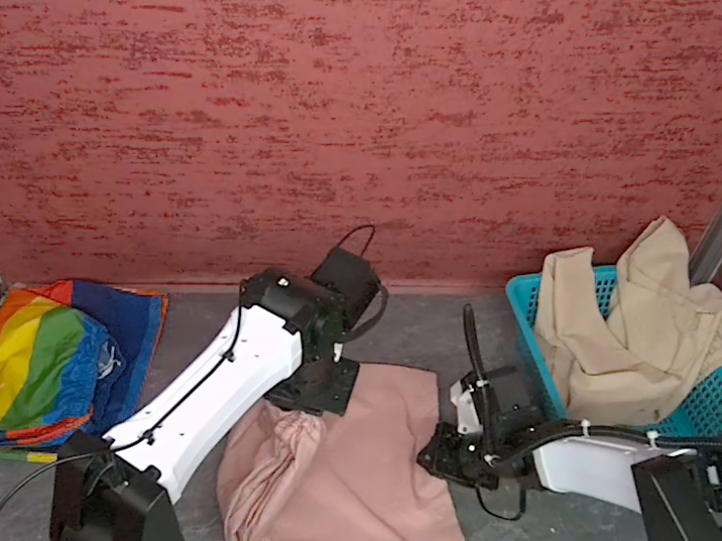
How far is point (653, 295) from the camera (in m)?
1.12
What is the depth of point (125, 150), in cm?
107.2
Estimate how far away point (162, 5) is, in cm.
90.7
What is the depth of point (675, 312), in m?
1.07
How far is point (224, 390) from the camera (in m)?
0.58
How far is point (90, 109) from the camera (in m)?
1.02
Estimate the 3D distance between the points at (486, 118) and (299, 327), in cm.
57.3
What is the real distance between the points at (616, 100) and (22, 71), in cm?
81.1
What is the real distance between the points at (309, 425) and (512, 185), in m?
0.54
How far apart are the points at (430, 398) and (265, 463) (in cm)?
30.8
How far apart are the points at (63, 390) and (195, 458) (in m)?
0.56
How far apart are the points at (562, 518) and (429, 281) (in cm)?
48.3
